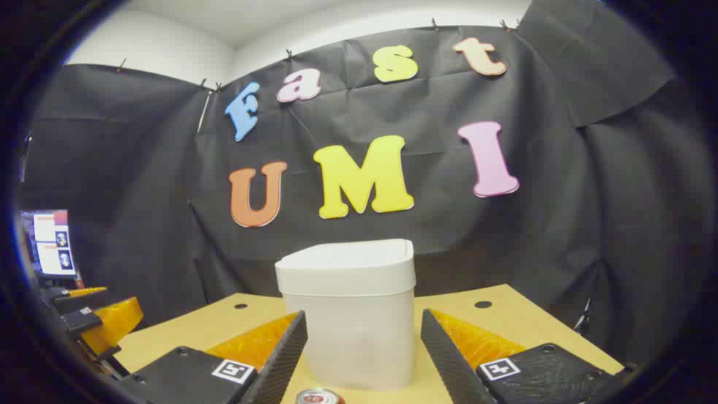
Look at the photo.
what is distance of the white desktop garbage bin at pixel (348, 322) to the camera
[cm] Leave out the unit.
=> 26.9
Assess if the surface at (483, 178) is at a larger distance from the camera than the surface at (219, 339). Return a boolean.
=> true
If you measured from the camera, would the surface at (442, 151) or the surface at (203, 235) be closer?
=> surface at (442, 151)
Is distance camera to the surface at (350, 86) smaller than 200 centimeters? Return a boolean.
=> true
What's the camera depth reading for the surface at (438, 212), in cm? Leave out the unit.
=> 75.4
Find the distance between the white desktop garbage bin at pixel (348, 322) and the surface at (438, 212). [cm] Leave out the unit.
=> 57.8
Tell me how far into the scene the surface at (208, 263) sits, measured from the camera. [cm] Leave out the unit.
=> 93.1
